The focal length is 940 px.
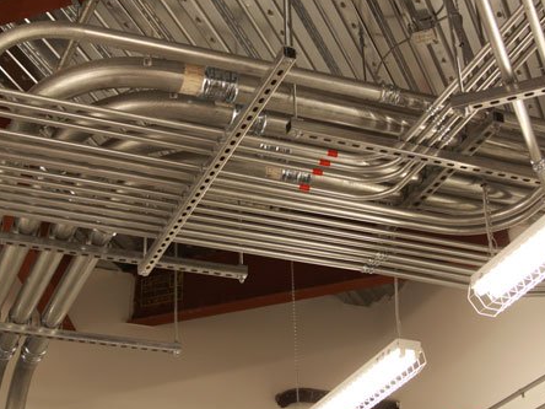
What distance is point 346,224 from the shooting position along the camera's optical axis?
4.29 meters

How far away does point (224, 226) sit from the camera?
4212 millimetres

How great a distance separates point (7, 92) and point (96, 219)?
32.4 inches

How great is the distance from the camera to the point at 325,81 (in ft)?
12.9

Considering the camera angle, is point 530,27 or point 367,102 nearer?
point 530,27

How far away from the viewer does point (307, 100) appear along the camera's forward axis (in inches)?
156

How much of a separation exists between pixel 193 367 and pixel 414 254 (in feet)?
7.97

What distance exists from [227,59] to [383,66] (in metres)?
1.33

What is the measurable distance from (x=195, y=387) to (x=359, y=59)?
274 cm

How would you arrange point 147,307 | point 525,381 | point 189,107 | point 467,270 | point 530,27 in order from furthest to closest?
point 147,307 → point 525,381 → point 467,270 → point 189,107 → point 530,27

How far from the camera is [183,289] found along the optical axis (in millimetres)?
6406

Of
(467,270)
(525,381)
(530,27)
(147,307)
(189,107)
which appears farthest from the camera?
(147,307)

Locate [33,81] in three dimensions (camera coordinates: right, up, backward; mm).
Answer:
(-1176, 605, -4700)

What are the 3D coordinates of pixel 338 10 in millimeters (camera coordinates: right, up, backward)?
(304, 897, -4347)

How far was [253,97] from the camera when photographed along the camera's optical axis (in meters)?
3.23

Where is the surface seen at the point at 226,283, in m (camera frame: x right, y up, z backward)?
(-0.31, -0.52, -6.28)

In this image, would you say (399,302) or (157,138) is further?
(399,302)

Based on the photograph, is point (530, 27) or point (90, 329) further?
point (90, 329)

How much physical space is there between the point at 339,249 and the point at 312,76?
0.88 metres

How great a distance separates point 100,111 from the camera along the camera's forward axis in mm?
3531

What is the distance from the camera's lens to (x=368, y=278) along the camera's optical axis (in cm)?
582

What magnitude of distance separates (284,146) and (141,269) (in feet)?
3.14

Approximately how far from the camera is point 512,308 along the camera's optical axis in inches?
221
